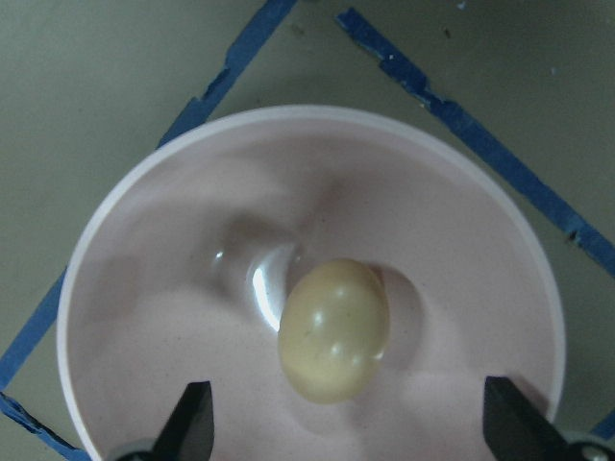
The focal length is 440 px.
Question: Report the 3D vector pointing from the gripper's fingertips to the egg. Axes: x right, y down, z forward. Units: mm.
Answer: [-4, -25, 1]

